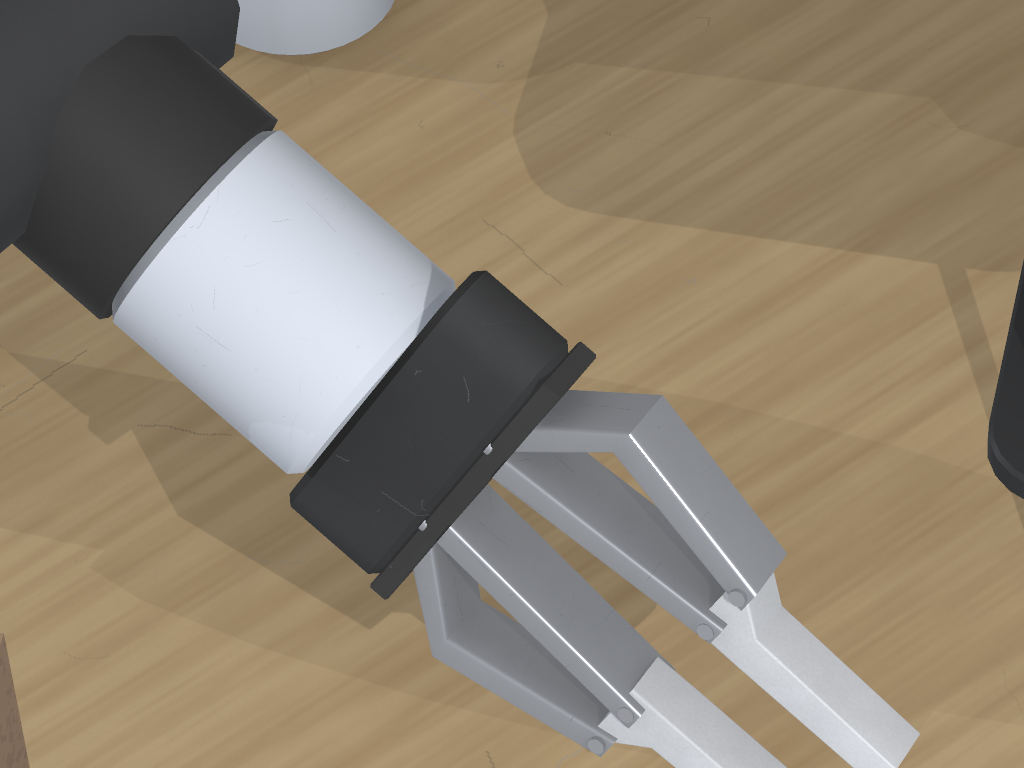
The surface at 243,61 appears at a camera distance of 1.51m.
The range from the camera to the surface at 894,83 is 1.49m.
Measured from the camera, the closer of the surface at 164,31 and the surface at 285,2 is the surface at 164,31.
Of the surface at 409,590 and the surface at 148,129, the more remote from the camera is the surface at 409,590.
